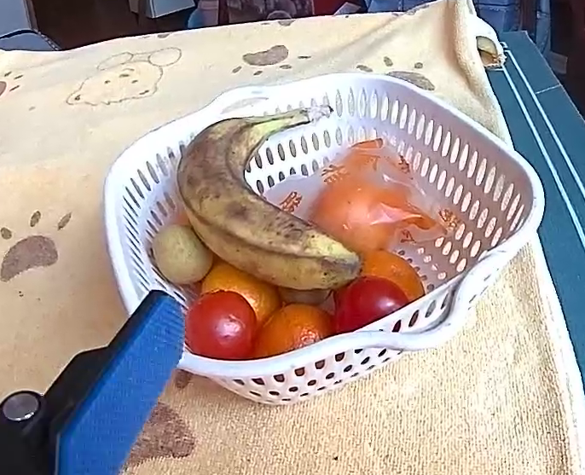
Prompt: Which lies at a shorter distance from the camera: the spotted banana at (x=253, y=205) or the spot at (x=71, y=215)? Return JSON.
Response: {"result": "spotted banana at (x=253, y=205)"}

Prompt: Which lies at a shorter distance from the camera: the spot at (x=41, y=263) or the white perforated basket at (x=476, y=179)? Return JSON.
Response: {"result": "white perforated basket at (x=476, y=179)"}

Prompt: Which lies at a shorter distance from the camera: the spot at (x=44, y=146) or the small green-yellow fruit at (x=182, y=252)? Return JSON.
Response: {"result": "small green-yellow fruit at (x=182, y=252)"}

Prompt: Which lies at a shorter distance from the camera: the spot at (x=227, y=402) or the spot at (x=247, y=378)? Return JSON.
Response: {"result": "spot at (x=247, y=378)"}

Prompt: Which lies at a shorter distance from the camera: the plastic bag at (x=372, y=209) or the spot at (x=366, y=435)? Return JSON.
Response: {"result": "spot at (x=366, y=435)"}

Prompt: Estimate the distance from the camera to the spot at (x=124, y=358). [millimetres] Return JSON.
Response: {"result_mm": 93}

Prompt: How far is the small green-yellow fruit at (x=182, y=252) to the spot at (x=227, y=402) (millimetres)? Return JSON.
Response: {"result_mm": 67}

